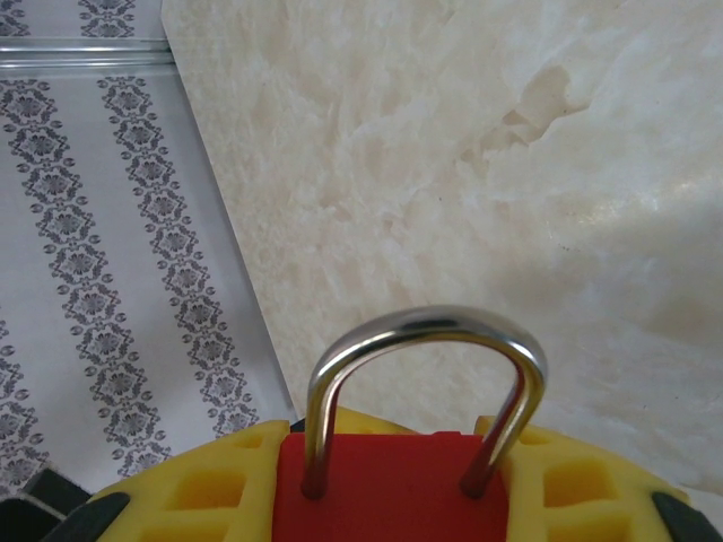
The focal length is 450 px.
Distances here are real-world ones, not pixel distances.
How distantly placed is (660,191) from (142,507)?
0.676 ft

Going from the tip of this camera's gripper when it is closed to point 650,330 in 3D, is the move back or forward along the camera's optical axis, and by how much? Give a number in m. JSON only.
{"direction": "forward", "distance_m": 0.107}

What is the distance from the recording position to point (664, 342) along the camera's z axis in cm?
19.6

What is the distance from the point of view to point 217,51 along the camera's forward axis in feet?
1.706

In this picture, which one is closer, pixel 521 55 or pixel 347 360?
pixel 347 360

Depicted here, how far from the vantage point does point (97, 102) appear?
0.678 metres

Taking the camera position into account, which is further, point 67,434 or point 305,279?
point 67,434

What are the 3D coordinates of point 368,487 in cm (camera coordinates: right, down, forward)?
(0.1, 3.2, 6.8)

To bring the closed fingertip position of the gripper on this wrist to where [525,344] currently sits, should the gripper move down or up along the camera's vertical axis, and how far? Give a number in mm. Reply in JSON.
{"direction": "up", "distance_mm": 27}

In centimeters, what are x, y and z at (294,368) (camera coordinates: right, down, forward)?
(-9.2, 12.6, 60.4)

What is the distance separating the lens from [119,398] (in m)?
0.619

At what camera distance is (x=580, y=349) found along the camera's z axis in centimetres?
23.3

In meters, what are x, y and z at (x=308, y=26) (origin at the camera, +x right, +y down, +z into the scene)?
(-0.042, -0.200, 0.353)

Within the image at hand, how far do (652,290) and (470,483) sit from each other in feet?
0.561

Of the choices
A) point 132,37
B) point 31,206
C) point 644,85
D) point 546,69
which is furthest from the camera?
point 132,37

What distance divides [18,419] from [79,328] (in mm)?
130

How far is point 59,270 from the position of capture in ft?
2.009

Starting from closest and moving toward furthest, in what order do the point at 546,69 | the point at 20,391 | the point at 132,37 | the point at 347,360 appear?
the point at 347,360, the point at 546,69, the point at 20,391, the point at 132,37

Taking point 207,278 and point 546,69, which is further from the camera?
point 207,278

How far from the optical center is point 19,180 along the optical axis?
610 mm

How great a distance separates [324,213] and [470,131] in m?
0.193

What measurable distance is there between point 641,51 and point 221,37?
18.10 inches

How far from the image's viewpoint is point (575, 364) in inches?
9.37

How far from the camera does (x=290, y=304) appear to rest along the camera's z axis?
21.67 inches

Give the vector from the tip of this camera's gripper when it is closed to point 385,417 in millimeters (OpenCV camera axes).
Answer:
(22, 101, 335)

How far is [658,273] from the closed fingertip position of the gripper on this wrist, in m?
0.165

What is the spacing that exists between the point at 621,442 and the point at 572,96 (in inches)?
6.85
